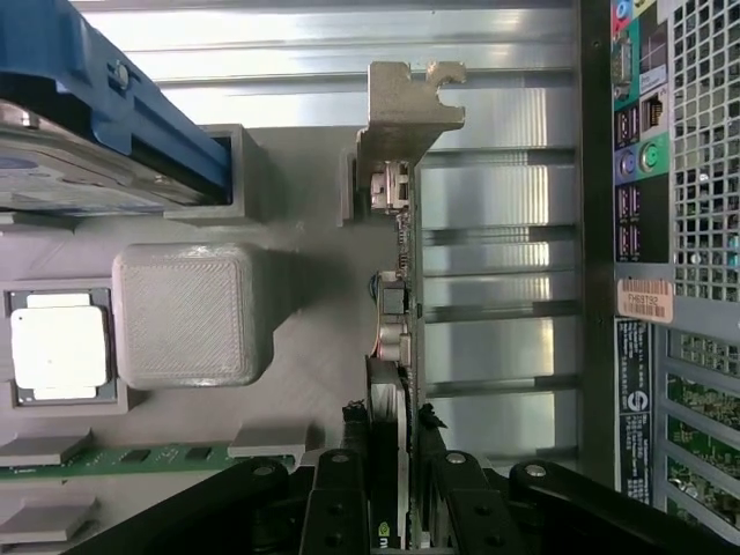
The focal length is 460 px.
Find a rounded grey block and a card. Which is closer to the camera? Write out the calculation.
Rounded grey block: at (192, 313), depth ≈ 8.7 cm
Card: at (400, 290), depth ≈ 15.1 cm
Comparison: 8.7 < 15.1
Closer to the camera: rounded grey block
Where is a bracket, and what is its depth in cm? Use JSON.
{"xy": [407, 115], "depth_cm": 10.6}
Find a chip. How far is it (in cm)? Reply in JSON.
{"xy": [59, 346], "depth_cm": 20.8}
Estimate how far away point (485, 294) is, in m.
0.240
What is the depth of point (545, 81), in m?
0.234
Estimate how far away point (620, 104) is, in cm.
21.2
